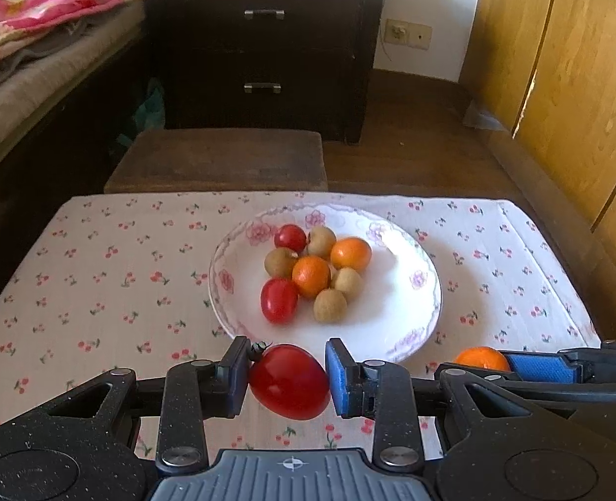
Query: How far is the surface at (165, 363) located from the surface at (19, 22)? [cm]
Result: The distance is about 48.5 cm.
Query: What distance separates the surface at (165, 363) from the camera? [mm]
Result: I'd estimate 254 mm.
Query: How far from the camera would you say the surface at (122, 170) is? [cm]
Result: 43.6 cm or so.
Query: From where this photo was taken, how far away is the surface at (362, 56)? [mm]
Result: It's about 847 mm away.
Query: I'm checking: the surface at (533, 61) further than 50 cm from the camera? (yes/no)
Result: yes
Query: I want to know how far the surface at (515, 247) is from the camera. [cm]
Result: I'd say 38.1 cm.
